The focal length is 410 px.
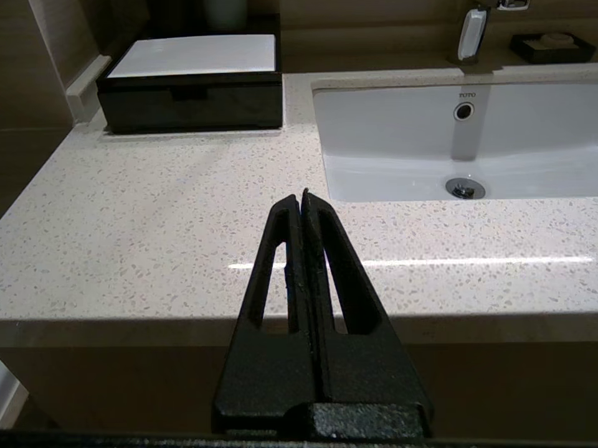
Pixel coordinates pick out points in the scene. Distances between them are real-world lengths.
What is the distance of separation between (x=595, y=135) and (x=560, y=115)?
7.0 centimetres

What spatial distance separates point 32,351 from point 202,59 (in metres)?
0.366

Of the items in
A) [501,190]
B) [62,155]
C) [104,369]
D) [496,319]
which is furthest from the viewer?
[501,190]

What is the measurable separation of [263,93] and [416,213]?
8.71 inches

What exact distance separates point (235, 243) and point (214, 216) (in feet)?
0.139

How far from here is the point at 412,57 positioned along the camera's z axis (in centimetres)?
66.6

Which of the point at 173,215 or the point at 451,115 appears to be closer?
the point at 173,215

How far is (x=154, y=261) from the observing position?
0.323 meters

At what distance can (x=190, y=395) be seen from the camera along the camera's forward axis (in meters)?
0.374

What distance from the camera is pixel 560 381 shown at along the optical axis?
370 mm

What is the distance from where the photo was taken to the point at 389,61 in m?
0.655

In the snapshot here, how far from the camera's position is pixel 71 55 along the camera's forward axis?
1.616ft

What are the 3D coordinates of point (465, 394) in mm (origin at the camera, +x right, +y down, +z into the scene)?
(153, 158, 383)

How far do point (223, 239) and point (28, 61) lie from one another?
341 millimetres

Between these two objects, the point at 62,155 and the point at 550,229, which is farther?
the point at 62,155

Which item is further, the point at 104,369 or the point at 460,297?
the point at 104,369

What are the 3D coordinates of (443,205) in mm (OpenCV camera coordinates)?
(131, -17, 380)

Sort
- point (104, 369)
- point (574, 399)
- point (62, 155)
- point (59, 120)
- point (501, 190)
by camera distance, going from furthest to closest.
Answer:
point (501, 190), point (59, 120), point (62, 155), point (574, 399), point (104, 369)

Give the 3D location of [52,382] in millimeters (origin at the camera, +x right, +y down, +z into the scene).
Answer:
(-232, 149, 356)

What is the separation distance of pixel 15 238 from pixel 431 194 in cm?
55.3

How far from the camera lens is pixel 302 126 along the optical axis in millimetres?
501

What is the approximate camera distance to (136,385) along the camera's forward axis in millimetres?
357

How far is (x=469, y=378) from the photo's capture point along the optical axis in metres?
0.361
